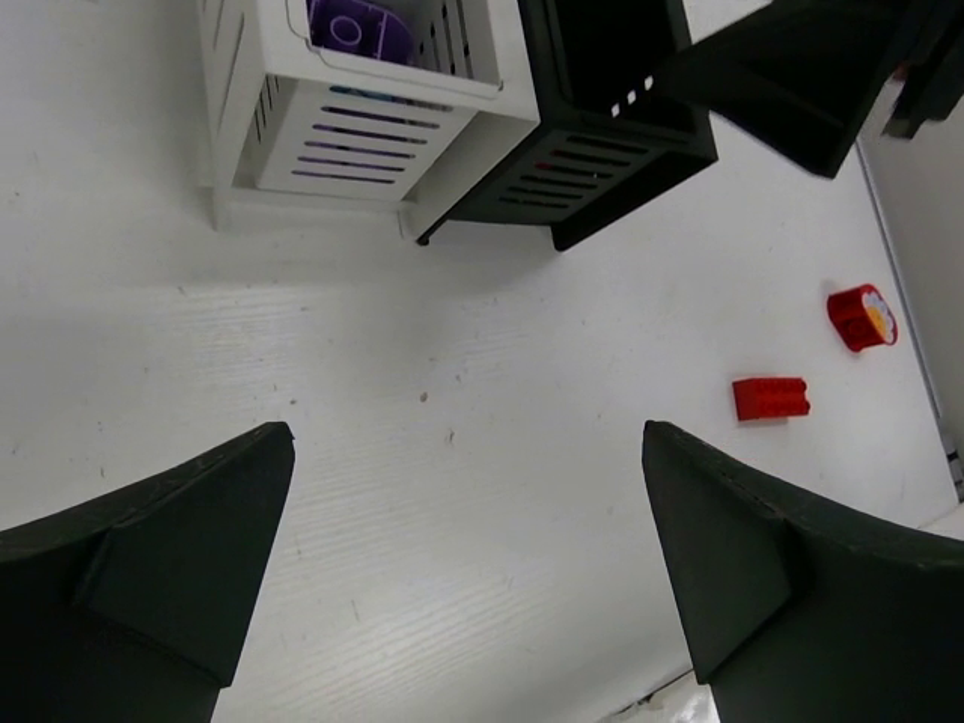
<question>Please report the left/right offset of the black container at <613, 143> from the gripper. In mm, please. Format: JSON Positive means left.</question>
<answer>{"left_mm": -66}</answer>
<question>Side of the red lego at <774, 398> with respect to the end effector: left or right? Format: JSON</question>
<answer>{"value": "right"}</answer>
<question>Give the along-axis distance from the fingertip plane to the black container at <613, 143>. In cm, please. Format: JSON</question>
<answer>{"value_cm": 17.3}</answer>
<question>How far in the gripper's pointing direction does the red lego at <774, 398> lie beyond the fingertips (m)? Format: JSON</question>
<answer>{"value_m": 0.184}</answer>
